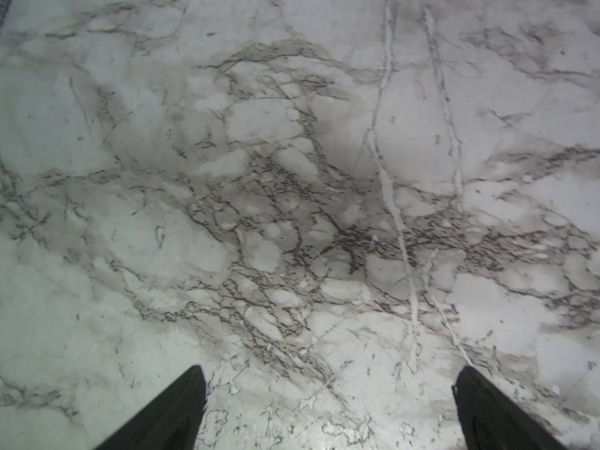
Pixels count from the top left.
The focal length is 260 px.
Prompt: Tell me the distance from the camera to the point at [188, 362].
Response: It's 7.5 inches away.

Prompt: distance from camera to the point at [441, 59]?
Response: I'd estimate 7.1 inches.

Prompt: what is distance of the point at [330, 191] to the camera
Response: 7.3 inches from the camera.

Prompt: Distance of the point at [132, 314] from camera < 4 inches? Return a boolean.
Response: false

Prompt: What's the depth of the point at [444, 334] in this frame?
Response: Approximately 6.1 inches.

